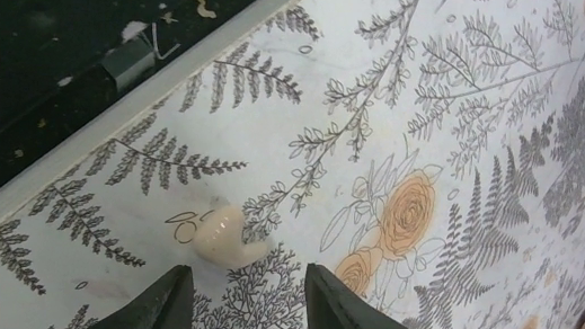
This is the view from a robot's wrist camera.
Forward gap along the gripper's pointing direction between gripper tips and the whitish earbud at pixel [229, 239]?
1.4 cm.

